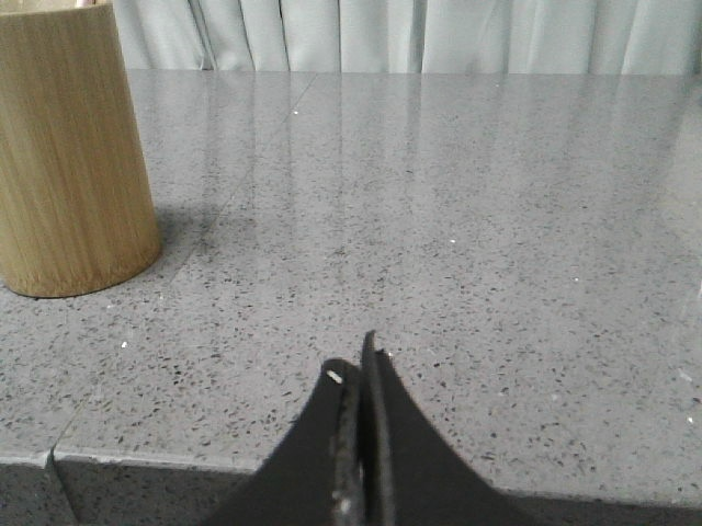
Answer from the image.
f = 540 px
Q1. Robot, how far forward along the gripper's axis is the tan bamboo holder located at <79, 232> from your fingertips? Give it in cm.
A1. 14.5

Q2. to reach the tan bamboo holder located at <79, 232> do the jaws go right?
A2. no

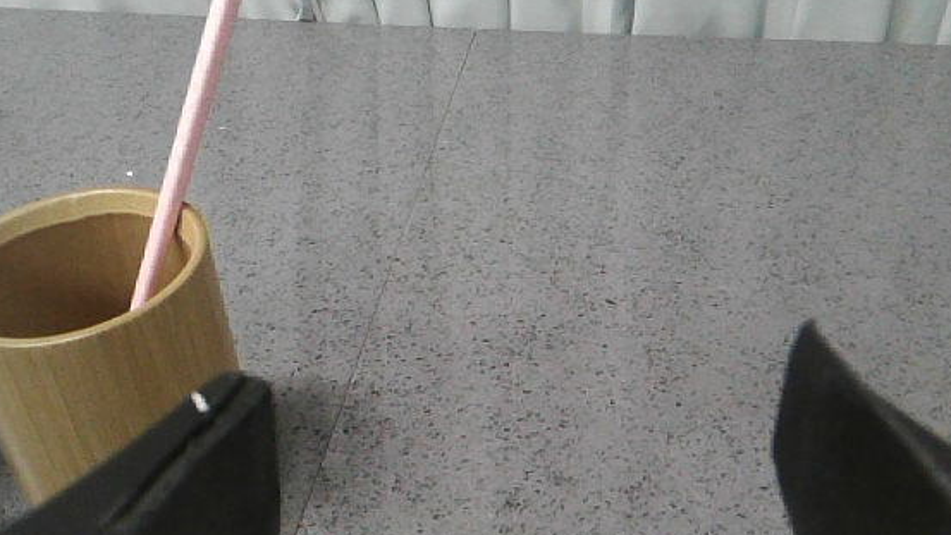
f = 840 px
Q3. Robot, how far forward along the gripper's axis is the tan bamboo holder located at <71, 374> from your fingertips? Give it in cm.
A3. 11.9

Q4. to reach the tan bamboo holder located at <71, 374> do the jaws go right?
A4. no

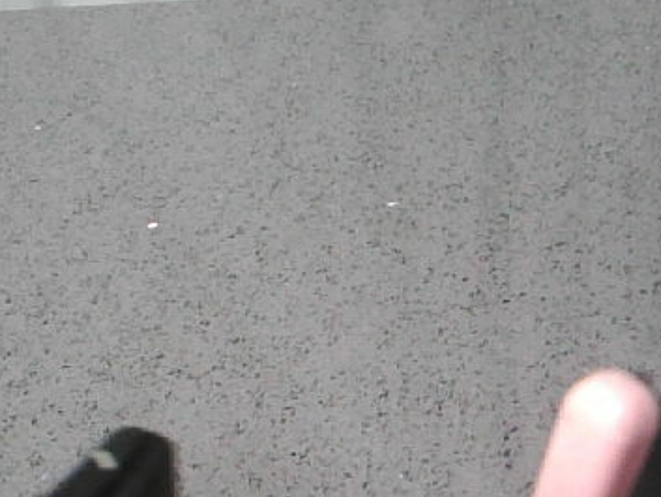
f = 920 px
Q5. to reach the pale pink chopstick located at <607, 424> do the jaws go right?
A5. yes

